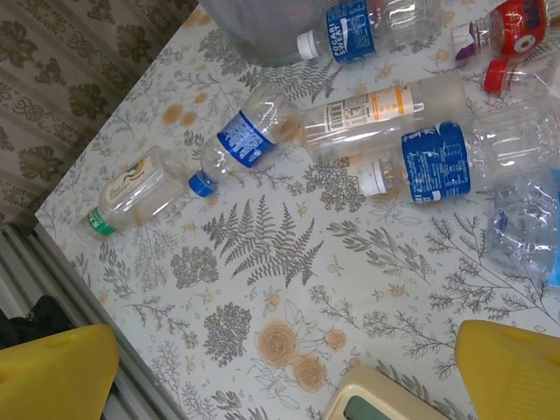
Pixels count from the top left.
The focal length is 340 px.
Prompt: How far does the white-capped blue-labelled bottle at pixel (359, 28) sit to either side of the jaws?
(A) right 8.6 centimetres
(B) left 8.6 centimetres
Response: (A)

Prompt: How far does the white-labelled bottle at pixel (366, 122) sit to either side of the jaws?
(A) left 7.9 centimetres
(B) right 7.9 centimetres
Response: (B)

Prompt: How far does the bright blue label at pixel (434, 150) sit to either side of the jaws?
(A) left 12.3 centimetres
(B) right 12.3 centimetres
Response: (B)

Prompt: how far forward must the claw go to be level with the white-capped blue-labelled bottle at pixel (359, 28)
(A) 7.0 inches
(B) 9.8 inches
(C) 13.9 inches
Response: (C)

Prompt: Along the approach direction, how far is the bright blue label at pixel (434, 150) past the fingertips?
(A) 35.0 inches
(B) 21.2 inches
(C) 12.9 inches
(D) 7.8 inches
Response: (D)

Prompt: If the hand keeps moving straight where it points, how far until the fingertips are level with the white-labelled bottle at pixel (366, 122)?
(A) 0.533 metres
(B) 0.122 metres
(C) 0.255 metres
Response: (C)

